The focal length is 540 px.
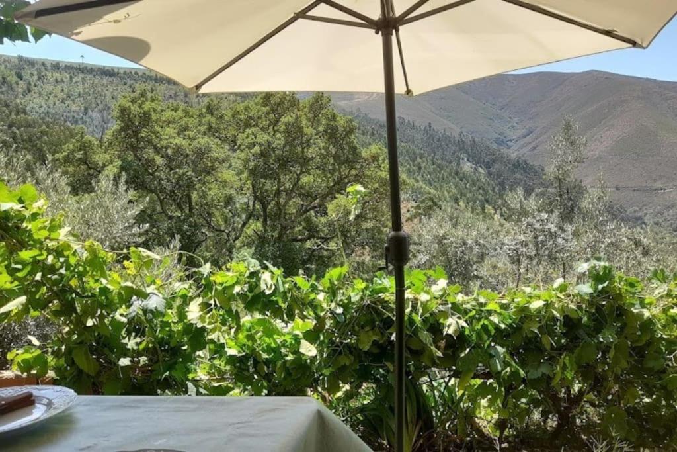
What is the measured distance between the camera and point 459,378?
179 centimetres

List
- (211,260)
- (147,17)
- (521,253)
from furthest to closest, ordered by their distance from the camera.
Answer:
(211,260) > (521,253) > (147,17)

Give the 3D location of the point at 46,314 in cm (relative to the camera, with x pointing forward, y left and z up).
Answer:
(160, 87, -26)

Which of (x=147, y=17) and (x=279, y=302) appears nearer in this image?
(x=147, y=17)

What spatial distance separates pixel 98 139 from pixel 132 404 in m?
3.55

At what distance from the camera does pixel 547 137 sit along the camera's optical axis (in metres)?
3.30

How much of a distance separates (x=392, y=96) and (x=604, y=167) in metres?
2.30

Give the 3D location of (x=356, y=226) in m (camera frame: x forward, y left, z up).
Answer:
(3.45, -0.11, 0.00)

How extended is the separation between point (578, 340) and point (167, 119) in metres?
4.01

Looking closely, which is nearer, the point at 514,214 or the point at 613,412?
the point at 613,412

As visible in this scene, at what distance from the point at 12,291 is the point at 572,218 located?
2.88m

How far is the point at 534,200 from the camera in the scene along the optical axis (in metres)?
3.22

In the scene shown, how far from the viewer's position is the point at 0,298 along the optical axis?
1533mm

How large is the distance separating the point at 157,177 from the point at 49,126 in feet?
3.56

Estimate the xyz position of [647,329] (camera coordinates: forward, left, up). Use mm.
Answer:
(1668, -958, -322)

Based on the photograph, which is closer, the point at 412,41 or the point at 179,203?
the point at 412,41

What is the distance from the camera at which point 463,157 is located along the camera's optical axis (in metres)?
3.32

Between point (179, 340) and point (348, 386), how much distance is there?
1.87 ft

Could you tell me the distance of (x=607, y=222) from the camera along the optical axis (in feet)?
10.1

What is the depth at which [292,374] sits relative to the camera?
5.62 ft

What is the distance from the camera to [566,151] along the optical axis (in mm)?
3234

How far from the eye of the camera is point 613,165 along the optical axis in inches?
123

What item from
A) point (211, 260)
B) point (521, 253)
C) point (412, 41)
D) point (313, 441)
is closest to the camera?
point (313, 441)
